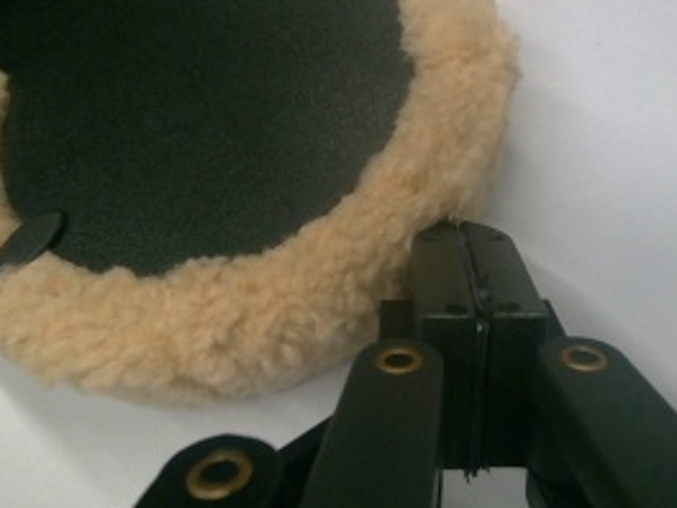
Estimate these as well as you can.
Is distance camera to the point at column 167, row 298 smaller than 6 cm?
A: Yes
B: No
=> B: No
is the point at column 173, row 447 further away than 6 cm from cam
A: Yes
B: No
=> A: Yes
which of the point at column 108, row 363 and the point at column 147, row 42 does the camera see from farther away
A: the point at column 147, row 42
B: the point at column 108, row 363
=> A: the point at column 147, row 42
If I drew a straight line from the point at column 221, row 44 to the point at column 167, row 298, how long would it be?
A: 6 cm
B: 17 cm
C: 11 cm
D: 28 cm
=> A: 6 cm
